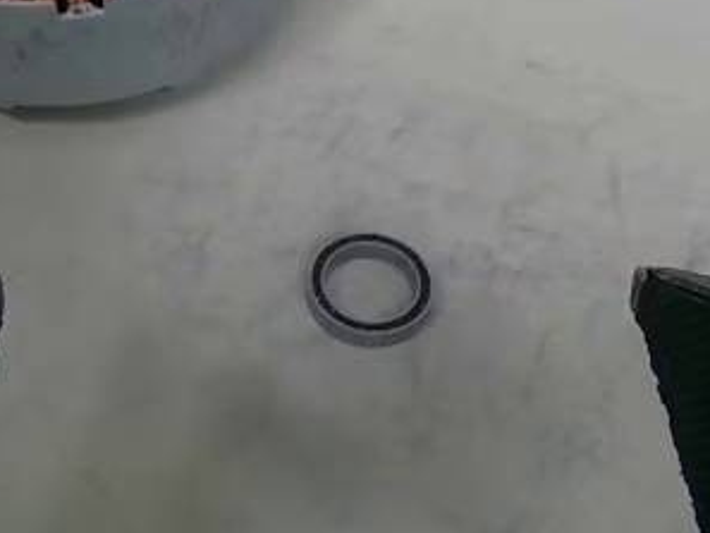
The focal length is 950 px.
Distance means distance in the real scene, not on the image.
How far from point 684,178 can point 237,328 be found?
3.36 inches

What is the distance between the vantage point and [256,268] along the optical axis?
0.525 feet

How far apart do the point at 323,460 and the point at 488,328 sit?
3.5cm

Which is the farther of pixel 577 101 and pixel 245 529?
pixel 577 101

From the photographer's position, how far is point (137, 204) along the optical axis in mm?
166

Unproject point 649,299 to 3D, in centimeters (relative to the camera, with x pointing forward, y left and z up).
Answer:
(10.6, -3.0, -0.3)

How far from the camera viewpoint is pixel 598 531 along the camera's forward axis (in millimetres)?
140

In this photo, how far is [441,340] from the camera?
0.509ft

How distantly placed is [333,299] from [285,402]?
0.066 feet

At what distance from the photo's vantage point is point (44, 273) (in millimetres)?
156

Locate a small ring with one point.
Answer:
[374, 288]

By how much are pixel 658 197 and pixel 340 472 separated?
0.254 ft

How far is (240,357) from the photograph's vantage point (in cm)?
15.0

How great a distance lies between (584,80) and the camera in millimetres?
192

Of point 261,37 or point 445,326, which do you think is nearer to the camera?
point 445,326

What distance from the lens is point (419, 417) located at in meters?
0.147

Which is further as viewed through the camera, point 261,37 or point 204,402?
point 261,37

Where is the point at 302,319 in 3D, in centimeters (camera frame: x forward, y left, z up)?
(15.5, 0.9, -0.8)
